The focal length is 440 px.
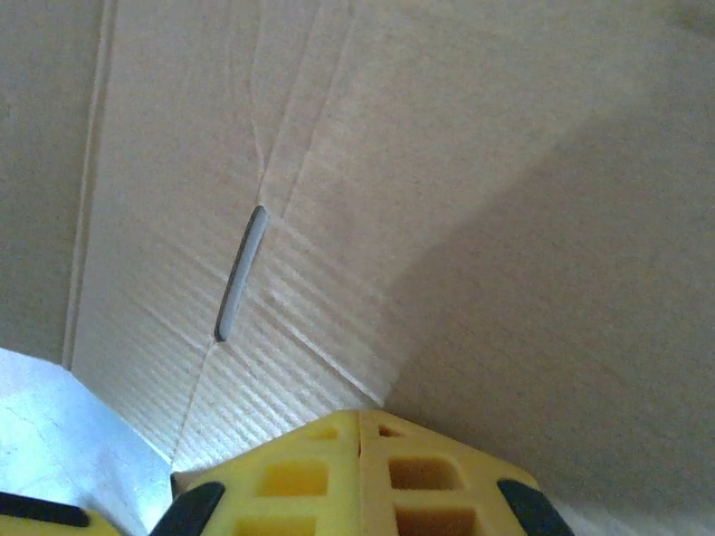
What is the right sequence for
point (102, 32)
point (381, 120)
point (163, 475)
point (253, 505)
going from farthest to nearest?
point (163, 475)
point (102, 32)
point (381, 120)
point (253, 505)

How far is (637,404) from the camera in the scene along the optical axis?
68 mm

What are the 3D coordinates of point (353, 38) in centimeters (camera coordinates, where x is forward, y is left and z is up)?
(8.0, 0.0, 4.2)

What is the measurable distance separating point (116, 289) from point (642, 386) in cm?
13.7

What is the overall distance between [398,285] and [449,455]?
31 mm

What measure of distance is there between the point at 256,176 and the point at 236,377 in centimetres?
5.3

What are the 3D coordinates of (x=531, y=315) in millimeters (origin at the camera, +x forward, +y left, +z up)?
(73, -30, -8)

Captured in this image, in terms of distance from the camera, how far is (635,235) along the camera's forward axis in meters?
0.063

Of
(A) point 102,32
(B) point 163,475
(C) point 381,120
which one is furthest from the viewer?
(B) point 163,475

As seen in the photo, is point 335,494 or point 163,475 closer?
point 335,494

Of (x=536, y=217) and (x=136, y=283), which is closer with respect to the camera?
(x=536, y=217)

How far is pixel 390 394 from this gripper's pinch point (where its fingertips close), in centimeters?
1.1

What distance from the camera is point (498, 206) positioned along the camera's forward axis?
0.073 meters

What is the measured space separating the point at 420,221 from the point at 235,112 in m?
0.050

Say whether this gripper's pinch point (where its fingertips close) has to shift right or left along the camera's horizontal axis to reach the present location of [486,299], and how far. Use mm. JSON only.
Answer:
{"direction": "right", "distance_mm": 22}

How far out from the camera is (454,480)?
0.229ft

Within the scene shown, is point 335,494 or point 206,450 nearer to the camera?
point 335,494

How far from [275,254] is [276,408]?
0.039 meters

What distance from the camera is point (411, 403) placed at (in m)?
0.089

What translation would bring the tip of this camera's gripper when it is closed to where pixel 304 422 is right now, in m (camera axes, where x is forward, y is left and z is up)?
(0.013, 0.013, -0.002)

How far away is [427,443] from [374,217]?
0.042 meters

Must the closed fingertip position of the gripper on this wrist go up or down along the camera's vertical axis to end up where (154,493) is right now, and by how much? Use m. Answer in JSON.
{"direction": "down", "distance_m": 0.041}

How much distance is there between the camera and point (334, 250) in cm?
9.2

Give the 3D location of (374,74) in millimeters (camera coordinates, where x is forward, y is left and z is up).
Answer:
(79, -4, 35)

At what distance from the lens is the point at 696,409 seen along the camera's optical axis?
64mm

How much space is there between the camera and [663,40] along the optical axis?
58 mm

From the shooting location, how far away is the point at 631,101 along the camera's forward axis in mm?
60
